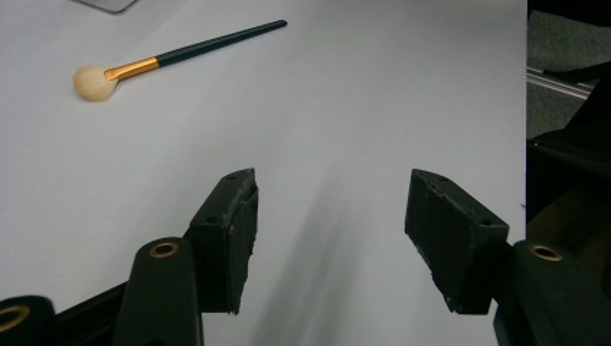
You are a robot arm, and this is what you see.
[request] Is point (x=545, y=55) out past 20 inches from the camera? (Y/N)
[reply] Y.
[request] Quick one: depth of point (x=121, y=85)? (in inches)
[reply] Around 8.6 inches.
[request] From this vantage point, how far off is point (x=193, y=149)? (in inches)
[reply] Around 7.7 inches.
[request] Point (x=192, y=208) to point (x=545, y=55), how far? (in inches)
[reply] Around 67.8 inches.
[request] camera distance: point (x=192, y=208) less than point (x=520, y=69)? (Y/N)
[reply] Y.
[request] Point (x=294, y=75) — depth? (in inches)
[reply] Around 9.2 inches.
